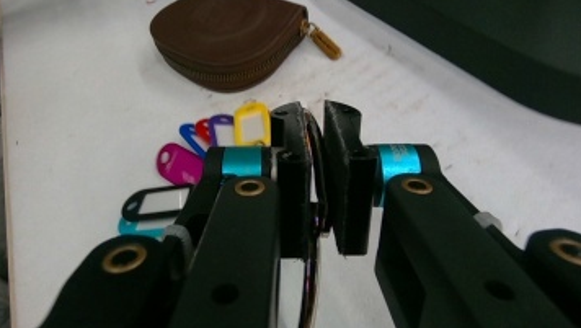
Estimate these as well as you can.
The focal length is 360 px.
From the viewpoint of this photo, the surface at (136, 101) is 25.3 cm away.
The distance from the camera to the surface at (8, 56) is 32.5 cm.
The scene depth at the surface at (49, 217) is 20.8 cm.
The distance from the camera to the surface at (387, 2) comes out to 24.3 cm.
The 3D distance between the surface at (137, 180) and the surface at (191, 292) comes to 18.0 cm.
